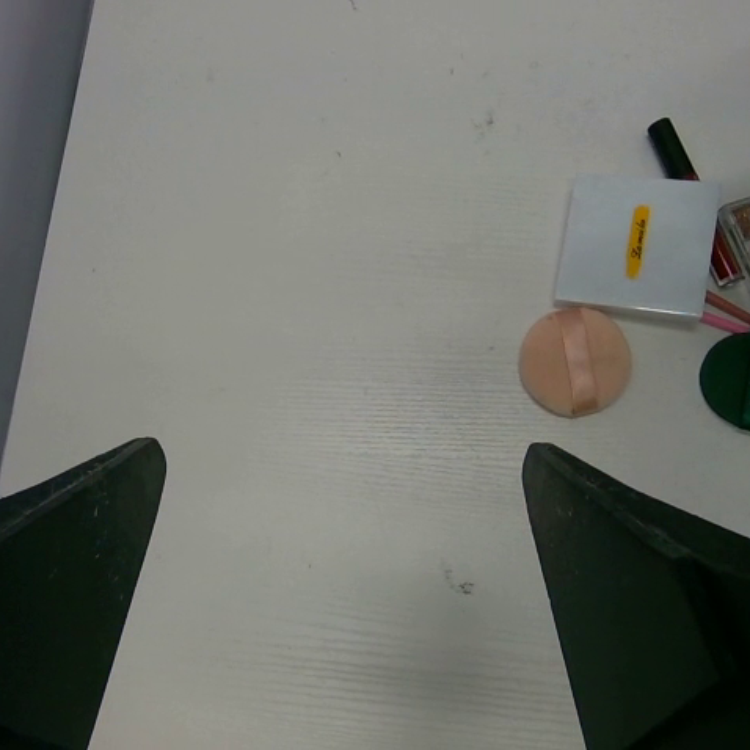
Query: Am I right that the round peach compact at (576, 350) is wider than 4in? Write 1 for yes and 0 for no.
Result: 0
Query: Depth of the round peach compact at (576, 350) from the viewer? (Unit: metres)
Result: I'd estimate 0.325m.
